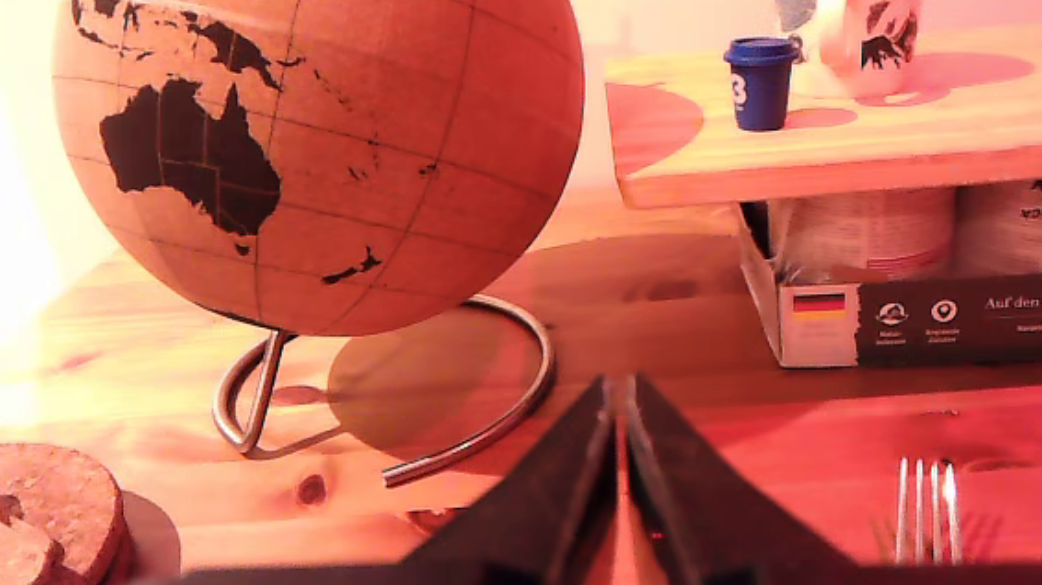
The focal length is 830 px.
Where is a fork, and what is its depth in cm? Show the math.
Pixel: (943, 549)
Opposite edges: (897, 511), (958, 511)
Size in the image = 958 - 897 = 61 px
Real size ≈ 2.6 cm
Distance from the camera = focal length * real size / size in the image = 830 * 2.6 / 61 = 35.4 cm
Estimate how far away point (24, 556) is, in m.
0.321
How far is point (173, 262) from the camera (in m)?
0.354
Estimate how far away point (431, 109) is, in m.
0.330
